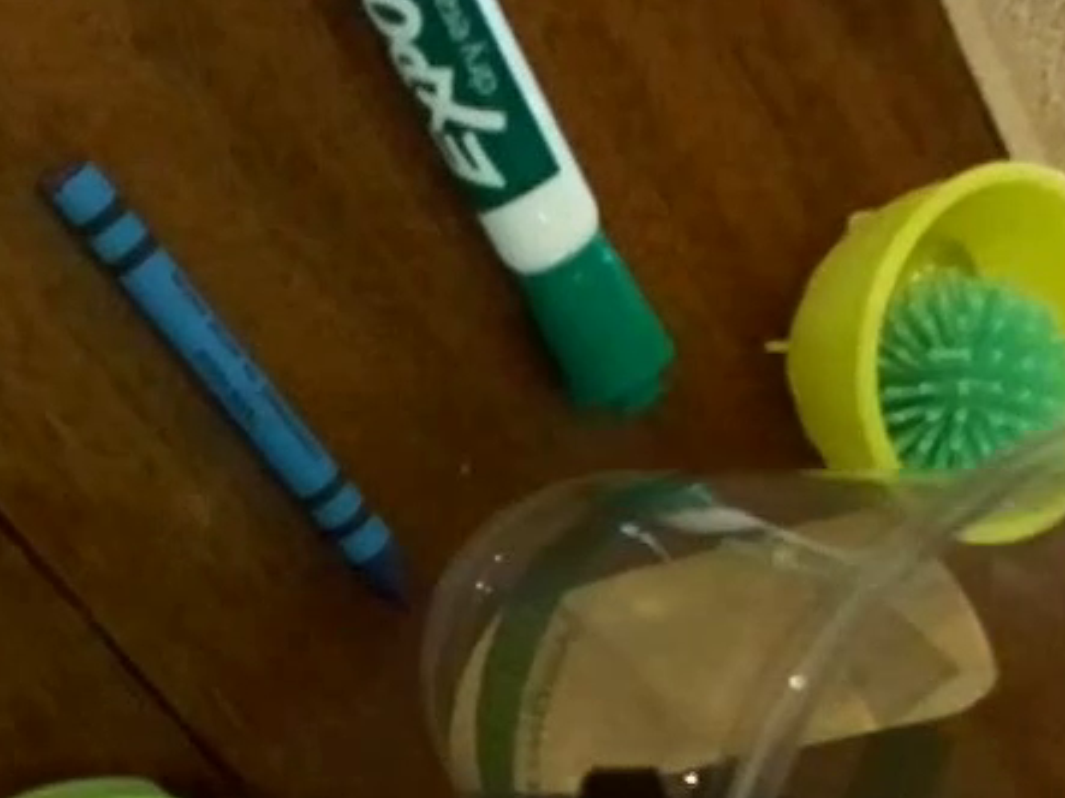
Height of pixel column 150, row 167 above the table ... 0.0 cm
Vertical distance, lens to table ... 25.3 cm
